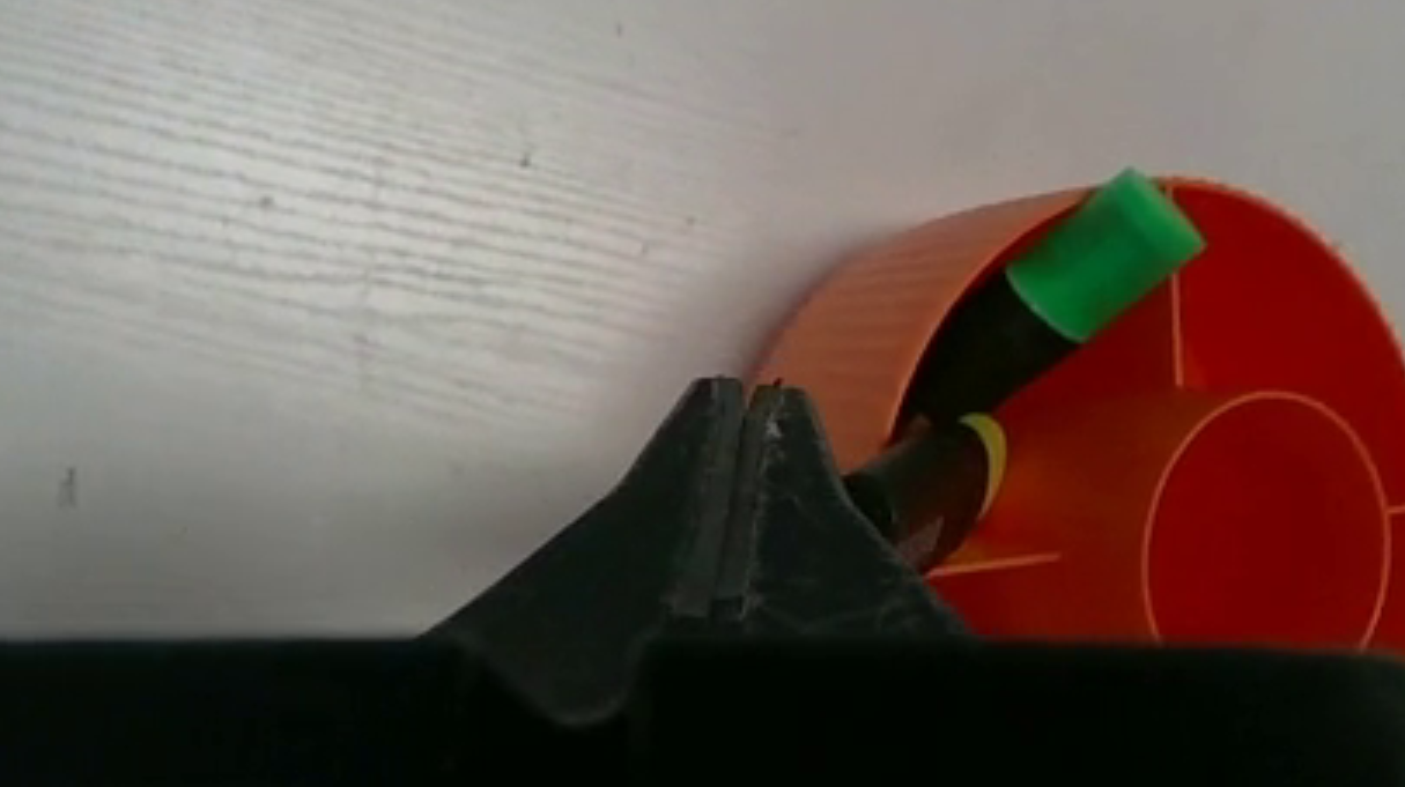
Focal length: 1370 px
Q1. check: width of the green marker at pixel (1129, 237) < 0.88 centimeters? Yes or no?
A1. No.

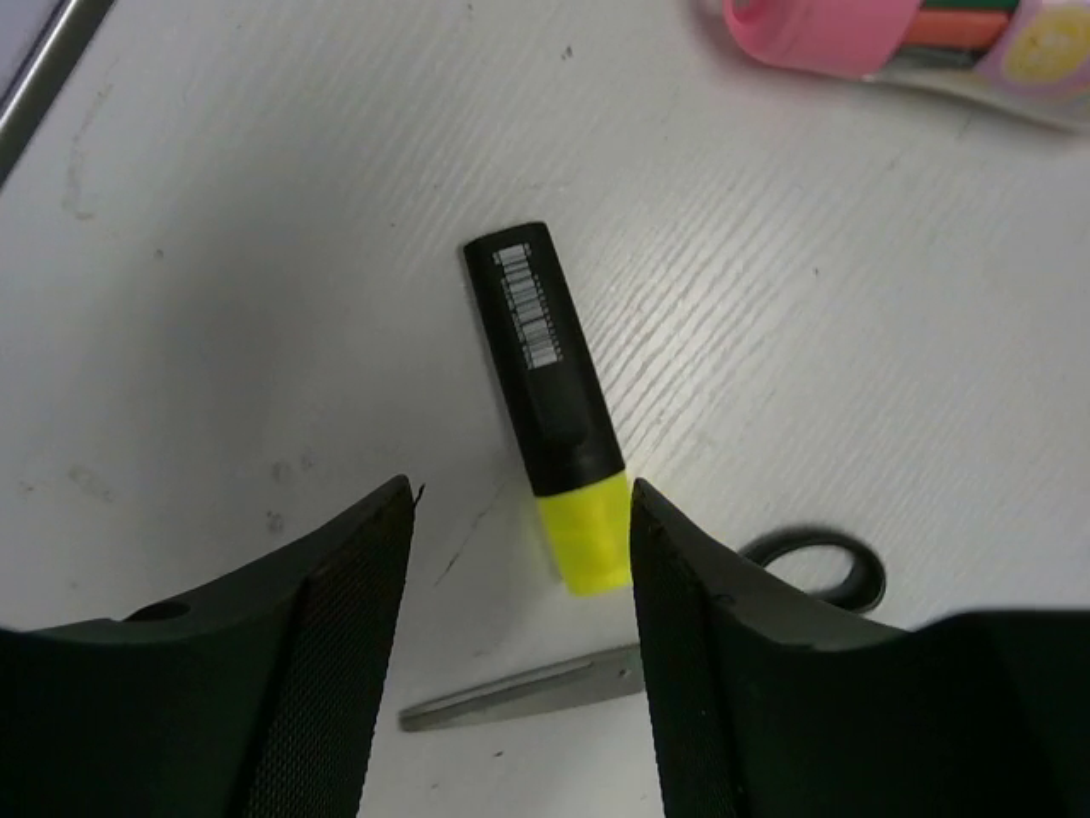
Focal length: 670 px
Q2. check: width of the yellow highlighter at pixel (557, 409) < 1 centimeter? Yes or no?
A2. No.

